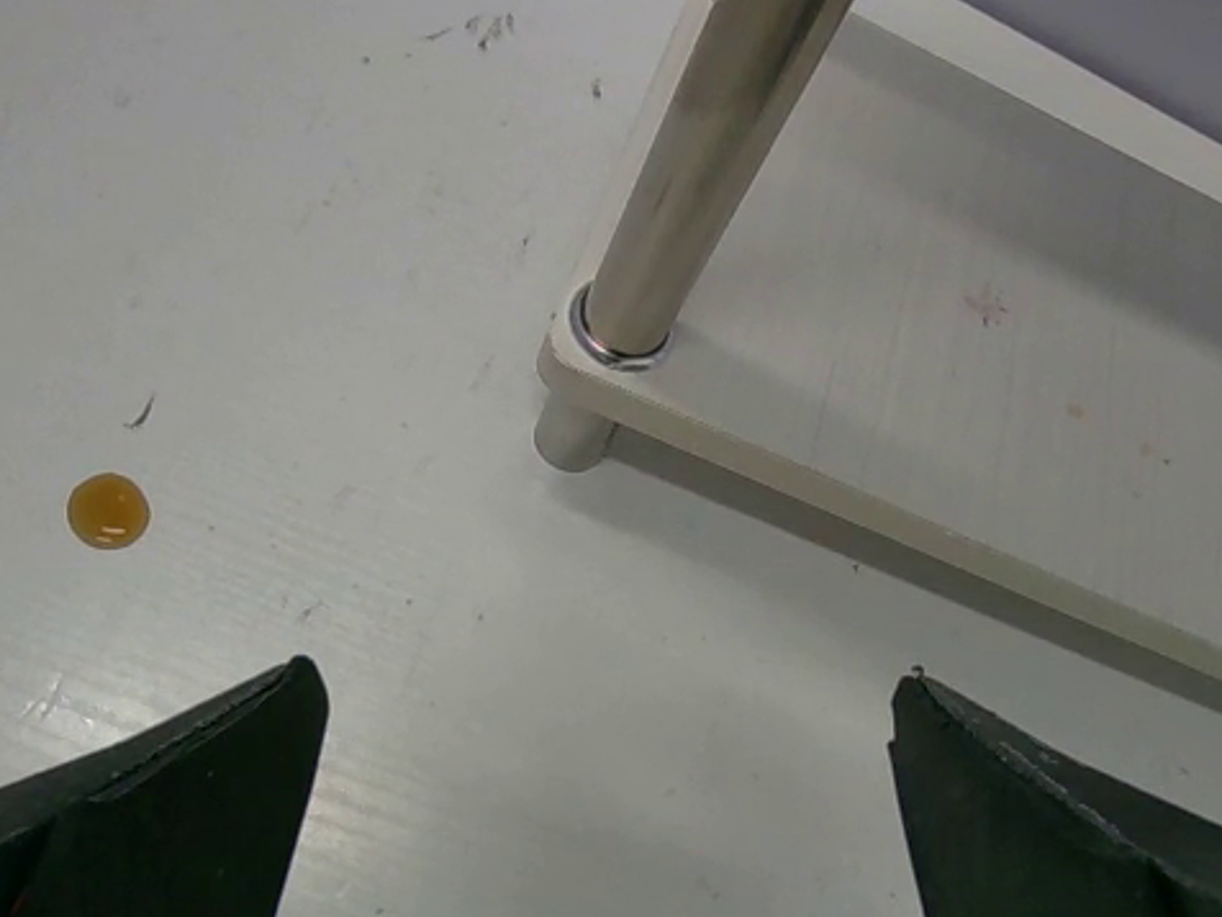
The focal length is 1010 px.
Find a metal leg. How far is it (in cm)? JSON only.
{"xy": [781, 3], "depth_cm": 18.2}
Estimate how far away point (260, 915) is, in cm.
12.7
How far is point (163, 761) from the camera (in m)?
0.10
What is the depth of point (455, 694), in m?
0.30
